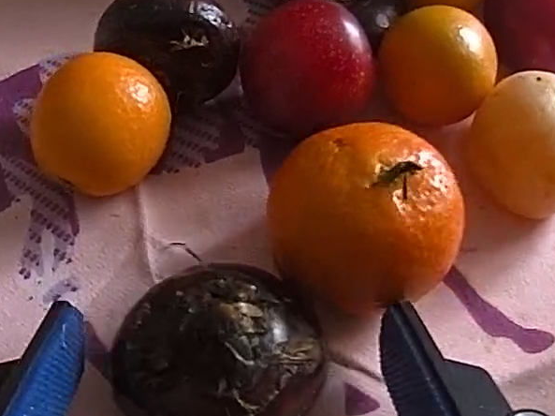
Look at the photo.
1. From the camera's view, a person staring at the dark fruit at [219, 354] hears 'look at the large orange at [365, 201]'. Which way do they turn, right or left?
right
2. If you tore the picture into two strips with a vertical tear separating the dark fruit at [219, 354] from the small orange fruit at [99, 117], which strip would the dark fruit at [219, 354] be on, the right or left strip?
right
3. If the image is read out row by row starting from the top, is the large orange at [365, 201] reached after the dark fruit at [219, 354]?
no
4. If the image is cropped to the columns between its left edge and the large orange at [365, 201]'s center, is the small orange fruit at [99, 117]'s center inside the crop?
yes
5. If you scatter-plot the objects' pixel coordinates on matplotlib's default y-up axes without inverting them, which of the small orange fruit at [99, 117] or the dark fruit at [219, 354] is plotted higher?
the dark fruit
